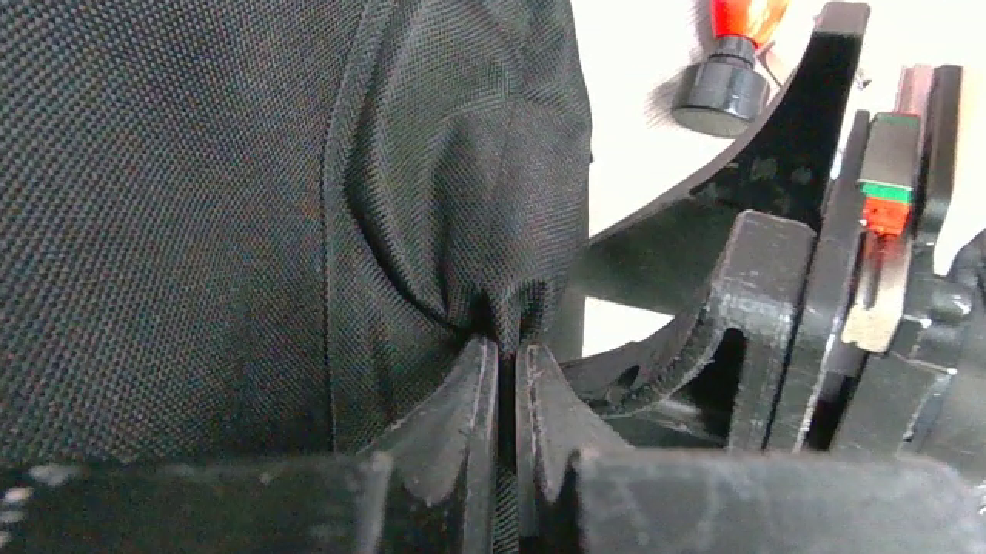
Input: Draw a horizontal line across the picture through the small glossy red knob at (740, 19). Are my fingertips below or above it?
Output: Below
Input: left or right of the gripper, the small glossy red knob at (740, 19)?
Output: Right
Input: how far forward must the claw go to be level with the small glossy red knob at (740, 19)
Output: 19.0 centimeters
